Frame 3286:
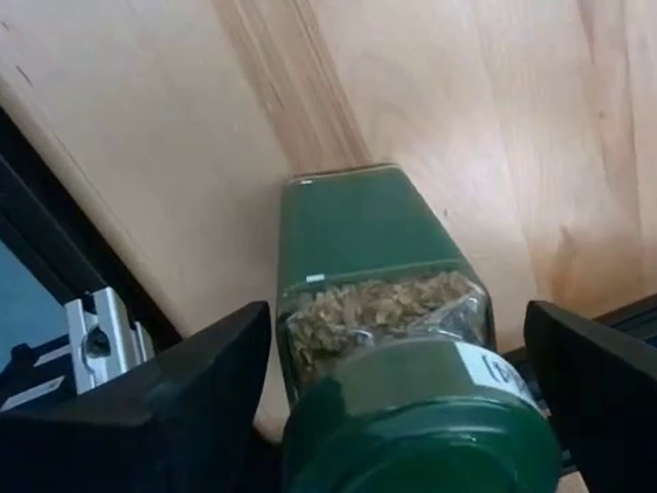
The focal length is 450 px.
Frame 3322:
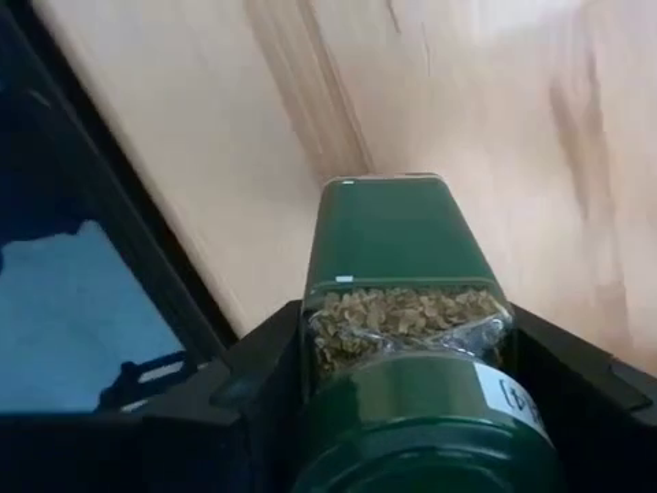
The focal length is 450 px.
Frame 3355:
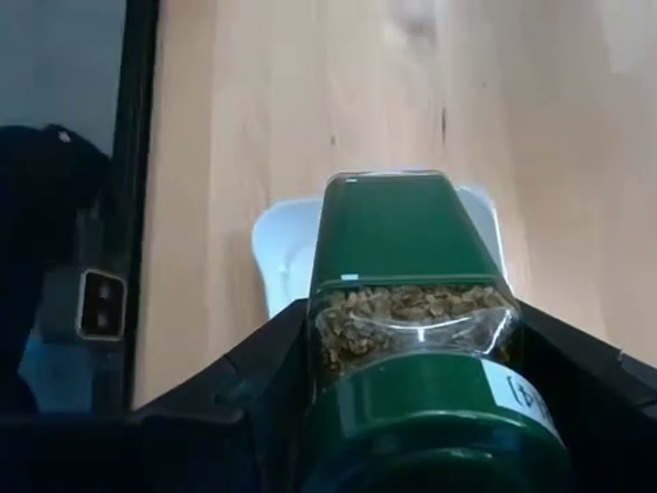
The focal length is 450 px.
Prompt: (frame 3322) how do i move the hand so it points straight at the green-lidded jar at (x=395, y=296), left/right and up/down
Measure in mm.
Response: 4 millimeters to the left / 16 millimeters up.

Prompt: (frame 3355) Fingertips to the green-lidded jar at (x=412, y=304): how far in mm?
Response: 25 millimeters.

